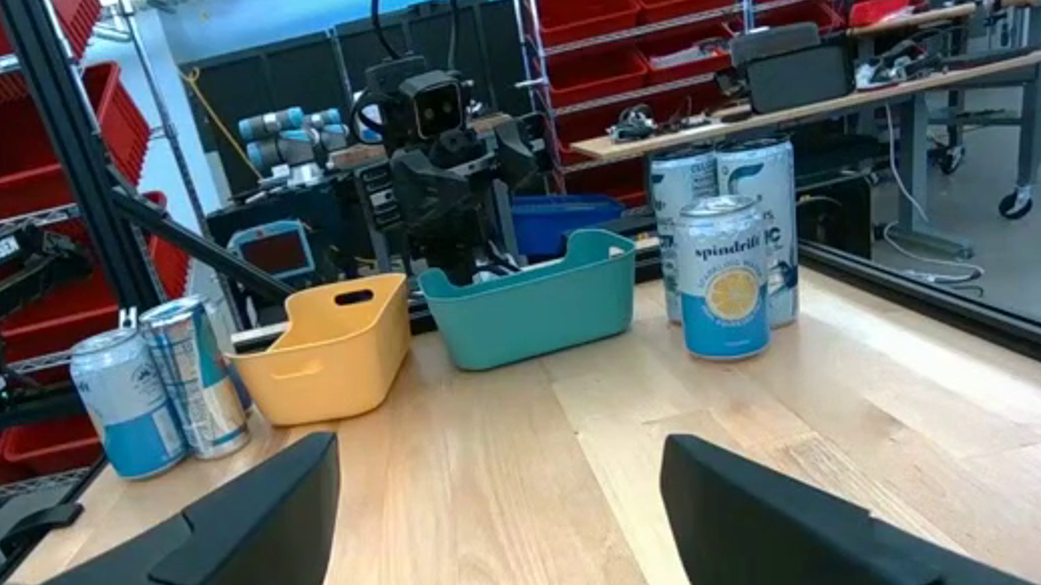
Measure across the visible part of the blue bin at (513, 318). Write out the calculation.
Physical size ≈ 18.5 cm
Edge pixels: (439, 324), (633, 273)
Size in the image = √((633 - 439)² + (324 - 273)²) = 201 px
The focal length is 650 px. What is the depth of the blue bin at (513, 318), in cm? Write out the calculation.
Depth = focal length × physical size / size in the image = 650 × 18.5 / 201 = 59.8 cm
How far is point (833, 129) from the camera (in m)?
3.30
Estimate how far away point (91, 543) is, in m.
0.48
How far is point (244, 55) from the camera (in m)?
3.93
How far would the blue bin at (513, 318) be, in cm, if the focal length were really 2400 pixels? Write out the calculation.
Depth = focal length × physical size / size in the image = 2400 × 18.5 / 201 = 220.9 cm
